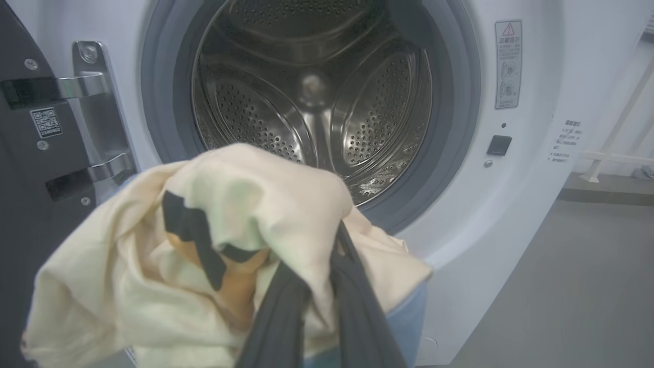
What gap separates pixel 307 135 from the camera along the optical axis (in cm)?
56.8

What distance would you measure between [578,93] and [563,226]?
979 mm

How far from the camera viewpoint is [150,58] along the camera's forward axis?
199 mm

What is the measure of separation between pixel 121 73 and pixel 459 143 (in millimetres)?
315

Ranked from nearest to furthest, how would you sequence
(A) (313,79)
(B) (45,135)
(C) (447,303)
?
(B) (45,135), (C) (447,303), (A) (313,79)

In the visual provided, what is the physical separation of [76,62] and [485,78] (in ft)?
1.145

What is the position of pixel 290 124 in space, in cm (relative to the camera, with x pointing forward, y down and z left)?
(55.3, -11.9, 7.8)

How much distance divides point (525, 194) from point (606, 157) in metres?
1.274

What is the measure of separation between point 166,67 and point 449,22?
23.6 centimetres

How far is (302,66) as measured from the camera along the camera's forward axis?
511 mm

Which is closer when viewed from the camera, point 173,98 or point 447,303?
point 173,98

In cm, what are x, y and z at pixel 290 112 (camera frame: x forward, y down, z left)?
(54.8, -14.4, 7.6)

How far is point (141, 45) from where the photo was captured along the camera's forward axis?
0.195 m

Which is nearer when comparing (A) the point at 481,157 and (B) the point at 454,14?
(B) the point at 454,14

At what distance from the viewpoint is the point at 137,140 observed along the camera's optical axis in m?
0.230

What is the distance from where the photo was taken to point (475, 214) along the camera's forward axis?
303mm

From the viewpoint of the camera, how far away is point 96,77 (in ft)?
0.642

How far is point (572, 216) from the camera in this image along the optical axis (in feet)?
3.168

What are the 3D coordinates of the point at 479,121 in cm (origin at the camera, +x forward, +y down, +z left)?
(25.2, -5.8, -15.5)

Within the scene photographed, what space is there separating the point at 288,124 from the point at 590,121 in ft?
1.545

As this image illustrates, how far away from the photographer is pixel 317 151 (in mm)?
579

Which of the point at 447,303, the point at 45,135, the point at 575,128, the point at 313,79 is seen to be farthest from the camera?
the point at 313,79
